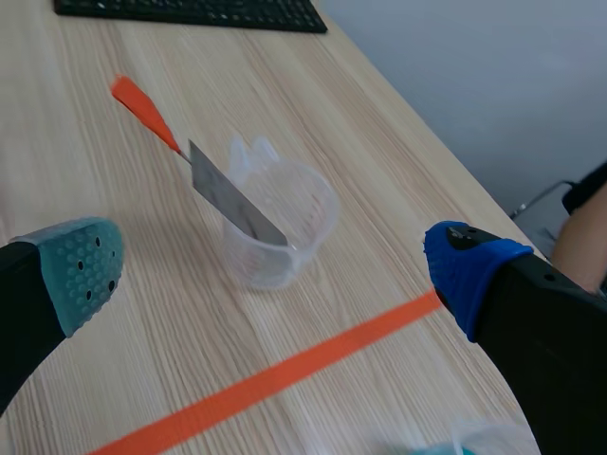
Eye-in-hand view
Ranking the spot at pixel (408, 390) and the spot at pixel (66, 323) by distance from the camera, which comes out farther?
the spot at pixel (408, 390)
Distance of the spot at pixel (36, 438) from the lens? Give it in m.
0.226m
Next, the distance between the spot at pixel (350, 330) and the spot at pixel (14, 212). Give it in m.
0.302m
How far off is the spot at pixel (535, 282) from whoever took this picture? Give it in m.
0.074m
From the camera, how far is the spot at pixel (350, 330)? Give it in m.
0.336m
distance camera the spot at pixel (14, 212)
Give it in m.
0.303m
